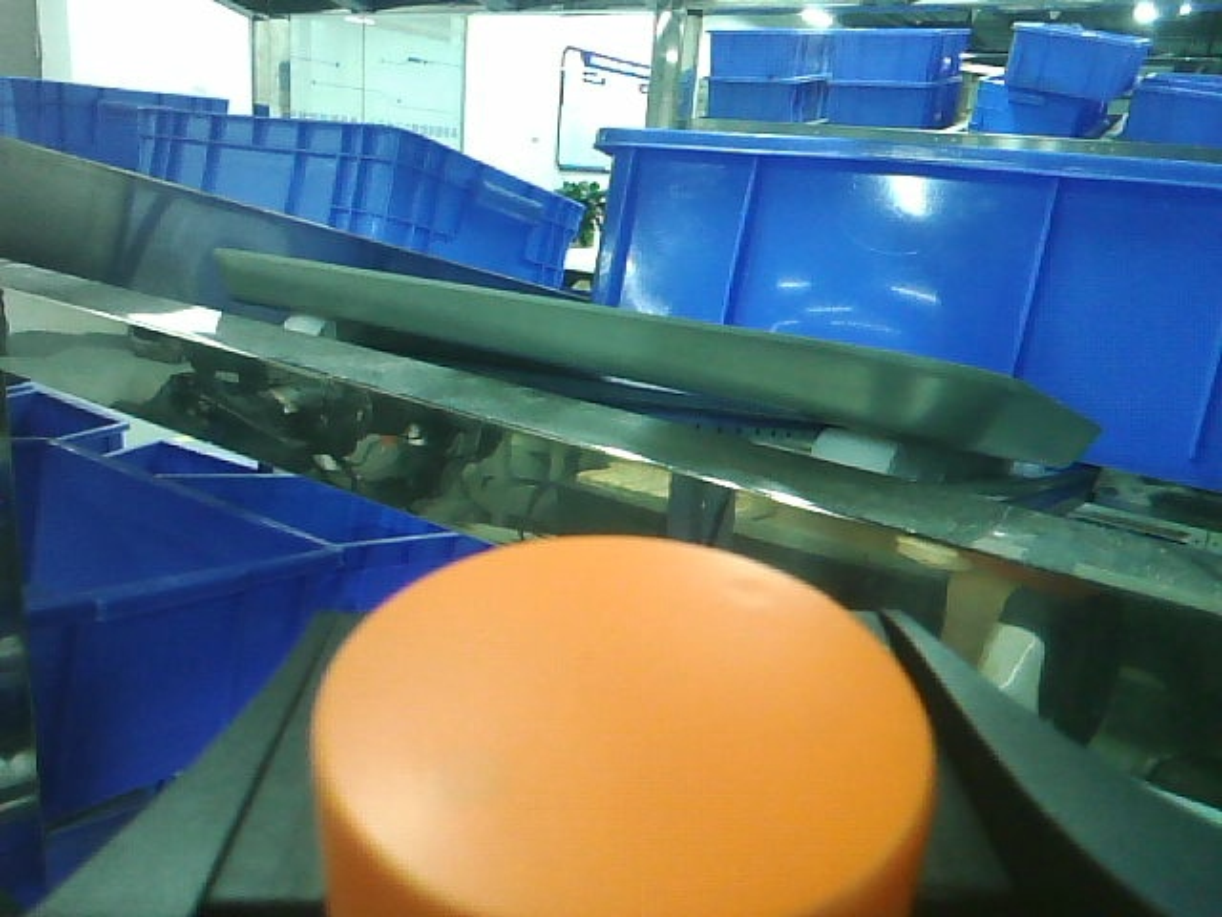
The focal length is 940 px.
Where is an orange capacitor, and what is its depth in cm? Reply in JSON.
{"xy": [623, 736], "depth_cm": 7.0}
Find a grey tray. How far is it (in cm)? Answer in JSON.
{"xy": [631, 344], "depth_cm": 30.7}
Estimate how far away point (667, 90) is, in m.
0.964
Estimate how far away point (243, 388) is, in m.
0.336
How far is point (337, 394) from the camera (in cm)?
31.3
